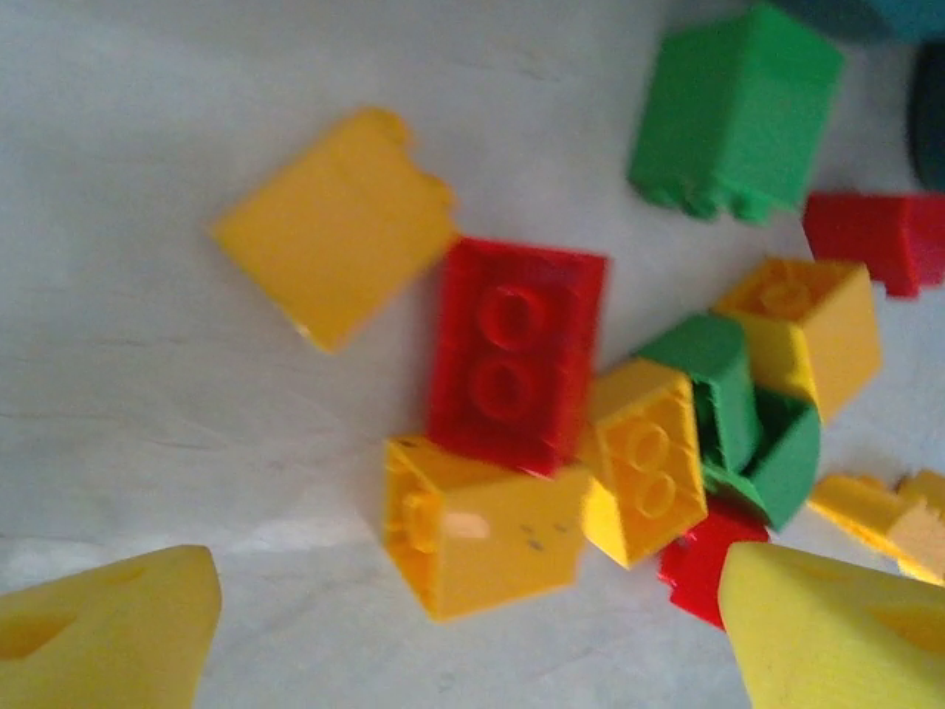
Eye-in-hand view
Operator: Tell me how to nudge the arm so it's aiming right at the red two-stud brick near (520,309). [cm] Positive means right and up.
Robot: [+1.1, +2.7]
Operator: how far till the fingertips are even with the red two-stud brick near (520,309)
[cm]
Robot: 4.9
